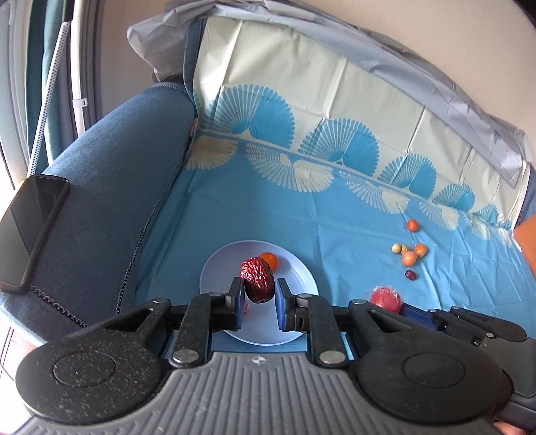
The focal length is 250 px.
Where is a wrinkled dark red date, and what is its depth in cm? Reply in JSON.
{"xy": [257, 275], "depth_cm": 14.0}
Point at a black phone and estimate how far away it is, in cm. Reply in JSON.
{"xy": [49, 195], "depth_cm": 21.6}
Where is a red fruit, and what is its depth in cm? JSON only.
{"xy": [386, 298], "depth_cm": 18.6}
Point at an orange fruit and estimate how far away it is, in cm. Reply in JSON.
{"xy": [412, 224], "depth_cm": 62.4}
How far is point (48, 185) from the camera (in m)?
0.22
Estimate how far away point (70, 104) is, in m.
0.57
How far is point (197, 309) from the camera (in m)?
0.09
